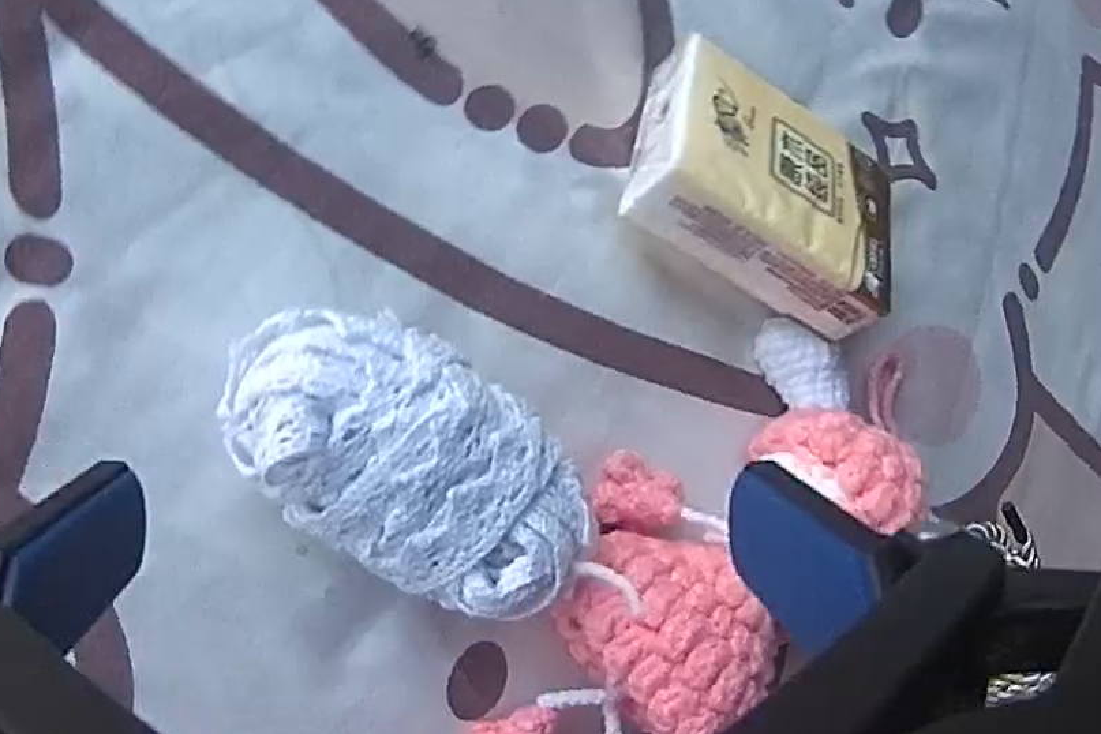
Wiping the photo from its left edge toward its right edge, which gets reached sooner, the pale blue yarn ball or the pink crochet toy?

the pale blue yarn ball

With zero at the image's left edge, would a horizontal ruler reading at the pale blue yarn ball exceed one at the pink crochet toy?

no

